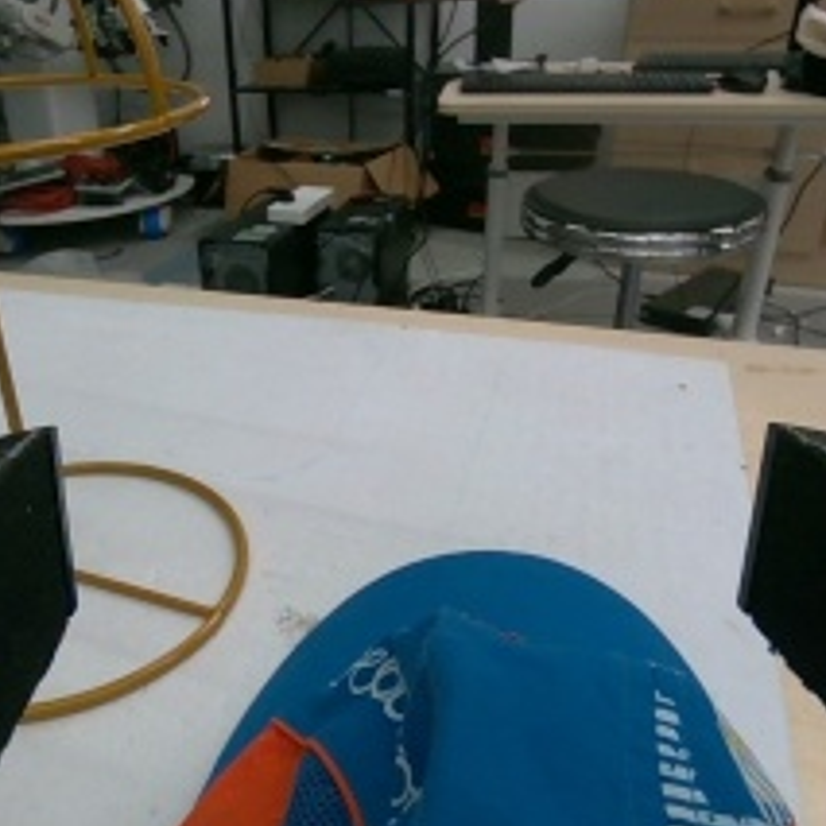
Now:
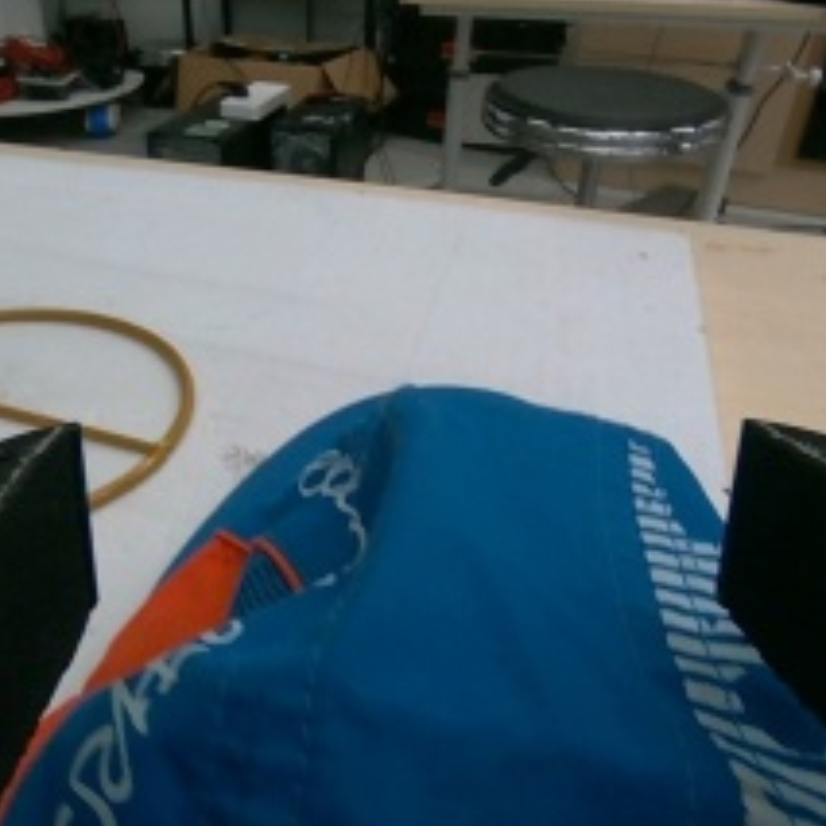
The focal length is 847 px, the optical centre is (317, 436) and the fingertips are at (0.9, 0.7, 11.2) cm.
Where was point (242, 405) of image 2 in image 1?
[294, 563]
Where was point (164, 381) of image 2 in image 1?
[219, 538]
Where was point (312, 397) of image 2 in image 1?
[361, 554]
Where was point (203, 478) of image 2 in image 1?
[258, 643]
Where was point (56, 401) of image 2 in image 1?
[117, 562]
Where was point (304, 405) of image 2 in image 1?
[354, 562]
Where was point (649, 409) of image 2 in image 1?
[690, 560]
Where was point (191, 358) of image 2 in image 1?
[245, 512]
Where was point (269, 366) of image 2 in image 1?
[319, 520]
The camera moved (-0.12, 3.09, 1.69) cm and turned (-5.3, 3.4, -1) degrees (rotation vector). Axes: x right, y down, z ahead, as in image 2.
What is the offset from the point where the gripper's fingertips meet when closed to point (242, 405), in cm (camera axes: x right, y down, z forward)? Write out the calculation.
Same point in image 1: (294, 563)
Lens distortion: small
Corrected for the turn = (294, 563) rotated by (5.3, -3.4, 1) degrees = (242, 483)
Disparity in y = 483 - 405 = 78 px
Pixels from centre = 483 - 436 = 47 px
Depth = (focal length · move down - pixels from centre · move ahead) / disparity = (847 · 3.09 - 47 · 1.69) / 78 = (2617.23 - 79.43) / 78 = 2537.8 / 78 = 32.5 cm
Right of the camera = (x - centre x) · depth / focal length = (242 - 317) · 32.5 / 847 = -2.9 cm
Down from the camera = (y - centre y) · depth / focal length = (405 - 436) · 32.5 / 847 = -1.2 cm
Offset = (right, down, depth) - fingertips = (-2.9, -1.2, 32.5) - (0.9, 0.7, 11.2) = (-3.8, -1.9, 21.3) cm
Would closing now pinch that exact spot? no
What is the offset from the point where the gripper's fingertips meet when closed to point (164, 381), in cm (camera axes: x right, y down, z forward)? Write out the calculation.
Same point in image 1: (219, 538)
Lens distortion: small
Corrected for the turn = (219, 538) rotated by (5.3, -3.4, 1) degrees = (167, 458)
Disparity in y = 458 - 381 = 77 px
Pixels from centre = 458 - 436 = 22 px
Depth = (focal length · move down - pixels from centre · move ahead) / disparity = (847 · 3.09 - 22 · 1.69) / 77 = (2617.23 - 37.18) / 77 = 2580.05 / 77 = 33.5 cm
Right of the camera = (x - centre x) · depth / focal length = (164 - 317) · 33.5 / 847 = -6.1 cm
Down from the camera = (y - centre y) · depth / focal length = (381 - 436) · 33.5 / 847 = -2.2 cm
Offset = (right, down, depth) - fingertips = (-6.1, -2.2, 33.5) - (0.9, 0.7, 11.2) = (-7.0, -2.9, 22.3) cm
Would closing now pinch that exact spot? no
